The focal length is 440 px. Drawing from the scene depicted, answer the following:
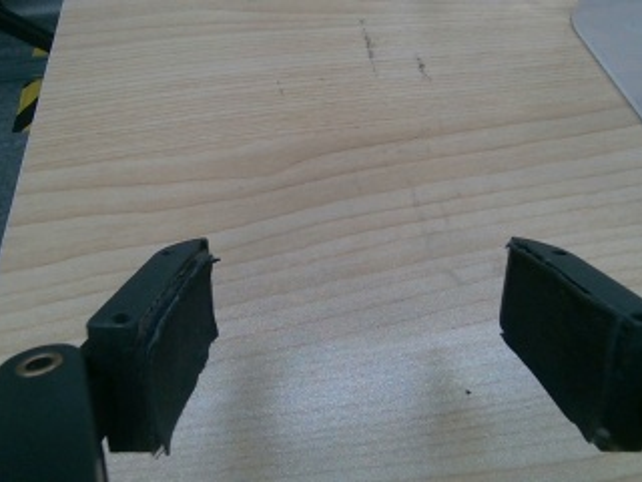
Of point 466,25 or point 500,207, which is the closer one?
point 500,207

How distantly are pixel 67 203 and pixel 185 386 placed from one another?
0.377 feet

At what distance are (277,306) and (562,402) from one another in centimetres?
8.4

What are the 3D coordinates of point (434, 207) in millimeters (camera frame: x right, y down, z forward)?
(41, -12, 159)

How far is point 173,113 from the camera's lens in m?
0.186

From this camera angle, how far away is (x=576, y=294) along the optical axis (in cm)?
7.6

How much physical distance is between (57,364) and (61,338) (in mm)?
85

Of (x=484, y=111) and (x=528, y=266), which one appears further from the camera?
(x=484, y=111)

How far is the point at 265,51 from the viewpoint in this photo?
206 mm

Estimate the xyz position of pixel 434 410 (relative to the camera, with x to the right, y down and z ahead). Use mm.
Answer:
(32, 48, 123)

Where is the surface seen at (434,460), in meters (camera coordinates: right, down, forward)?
(0.030, 0.059, 0.117)

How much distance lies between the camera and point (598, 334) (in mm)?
71

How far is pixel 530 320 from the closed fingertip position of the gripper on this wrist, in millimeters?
44

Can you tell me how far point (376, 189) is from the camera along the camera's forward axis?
0.163m

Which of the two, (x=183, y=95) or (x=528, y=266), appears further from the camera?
(x=183, y=95)

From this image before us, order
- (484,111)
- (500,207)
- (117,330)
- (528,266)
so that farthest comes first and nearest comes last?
(484,111), (500,207), (528,266), (117,330)

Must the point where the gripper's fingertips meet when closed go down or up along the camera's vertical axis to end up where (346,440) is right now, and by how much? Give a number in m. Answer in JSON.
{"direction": "down", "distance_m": 0.047}

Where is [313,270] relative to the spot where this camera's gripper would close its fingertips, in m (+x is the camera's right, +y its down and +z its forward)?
(-0.010, 0.002, 0.033)

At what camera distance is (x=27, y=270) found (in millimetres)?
148

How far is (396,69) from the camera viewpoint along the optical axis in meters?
0.197

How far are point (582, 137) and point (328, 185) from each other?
10.4 centimetres

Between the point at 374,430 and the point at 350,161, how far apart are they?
0.320 ft

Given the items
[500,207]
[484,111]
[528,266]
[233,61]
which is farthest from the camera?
[233,61]

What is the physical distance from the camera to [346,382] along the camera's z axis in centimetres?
12.8

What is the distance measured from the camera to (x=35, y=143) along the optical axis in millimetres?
178

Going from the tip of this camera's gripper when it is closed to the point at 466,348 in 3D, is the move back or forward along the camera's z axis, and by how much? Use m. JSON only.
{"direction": "forward", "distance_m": 0.019}

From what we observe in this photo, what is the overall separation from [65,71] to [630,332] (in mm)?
236
